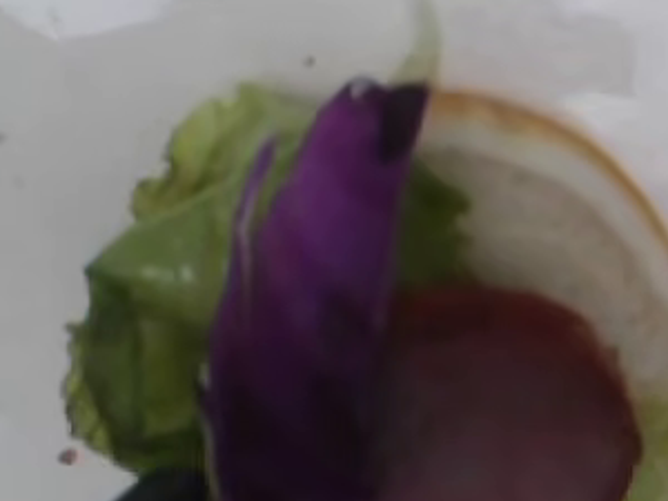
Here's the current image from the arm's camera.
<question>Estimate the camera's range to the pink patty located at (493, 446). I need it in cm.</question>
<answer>15.0 cm</answer>
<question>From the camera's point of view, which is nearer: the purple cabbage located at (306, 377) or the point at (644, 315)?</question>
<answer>the purple cabbage located at (306, 377)</answer>
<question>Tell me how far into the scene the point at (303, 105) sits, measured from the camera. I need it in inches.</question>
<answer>6.5 in</answer>
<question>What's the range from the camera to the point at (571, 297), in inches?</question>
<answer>6.4 in</answer>
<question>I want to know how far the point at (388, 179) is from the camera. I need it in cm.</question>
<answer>13.3 cm</answer>
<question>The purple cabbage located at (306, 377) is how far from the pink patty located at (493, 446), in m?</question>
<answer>0.031 m</answer>
